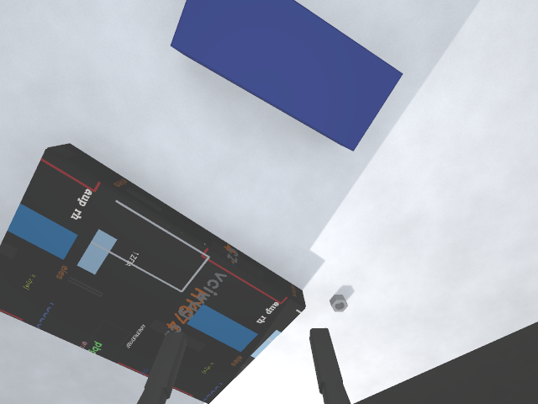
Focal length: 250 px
Which side of the fingers is the block at (289, 62) on, and how far over? Measure in inches. Positive means left.
-0.9
Camera view: the nut at (340, 305) left or right of the gripper?
right
Are my finger tips less than 6.6 inches off from the book at (135, 276)?
yes
how far do I still have to push forward to be even with the block at (289, 62)
Measure in inches.
2.3
For pointing straight at the block at (289, 62), is the needed shift up or down in the camera frame?
up
Measure the sideways offset of the surface at (408, 367) from the jaws. Measure in inches. Positive means left.
-6.0
How far must the end effector move forward until its tips are level with the nut at (340, 305)? Measure in inches.
3.2
What's the depth to the surface at (252, 40)? Measure in inches.
5.1
